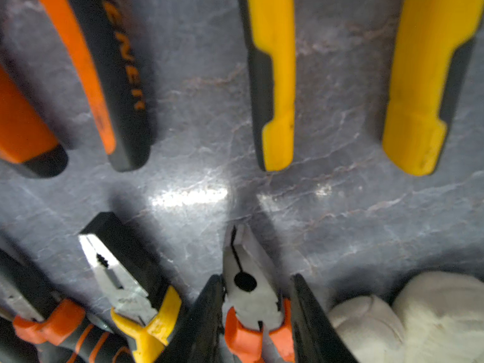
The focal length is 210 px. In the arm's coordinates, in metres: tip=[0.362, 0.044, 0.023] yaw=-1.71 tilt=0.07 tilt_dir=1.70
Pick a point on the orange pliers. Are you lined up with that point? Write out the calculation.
Orange pliers: at (252, 299)
Going straight down, the gripper lands at: (254, 289)
Gap right in the image ≈ -0.001 m
Gap up in the image ≈ -0.001 m
Image right, in the arm's axes = (cos(yaw), sin(yaw)) = (cos(-1.71), sin(-1.71)) = (-0.139, -0.990)
Image up, in the arm's axes = (-sin(yaw), cos(yaw)) = (0.990, -0.139)
Move = gap right · image right + gap up · image up = -0.001 · (-0.139, -0.990) + (-0.001) · (0.990, -0.139) = (-0.001, 0.001) m
New position = tip + move = (0.362, 0.044) + (-0.001, 0.001) = (0.361, 0.045) m
Distance to move = √((-0.001)² + 0.001²) = 0.001 m
Lined up (within 0.02 m)? 0.001 < 0.02, so yes
